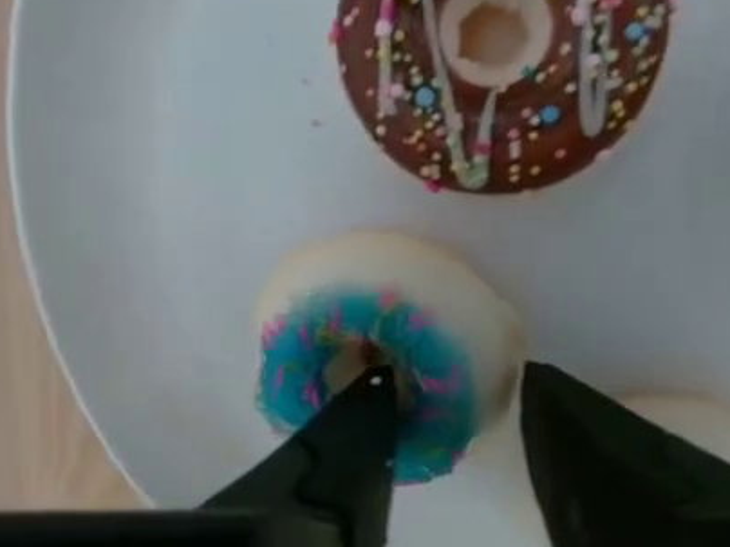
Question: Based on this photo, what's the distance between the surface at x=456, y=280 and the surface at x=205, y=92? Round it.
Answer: ~5 centimeters

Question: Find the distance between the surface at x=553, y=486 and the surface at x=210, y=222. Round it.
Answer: ~7 centimeters

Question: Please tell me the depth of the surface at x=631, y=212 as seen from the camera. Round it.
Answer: ~9 centimeters

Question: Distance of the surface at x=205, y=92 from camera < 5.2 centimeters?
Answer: No

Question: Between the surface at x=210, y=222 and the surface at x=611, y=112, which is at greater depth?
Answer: The surface at x=210, y=222

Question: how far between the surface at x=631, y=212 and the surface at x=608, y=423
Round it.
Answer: ~4 centimeters

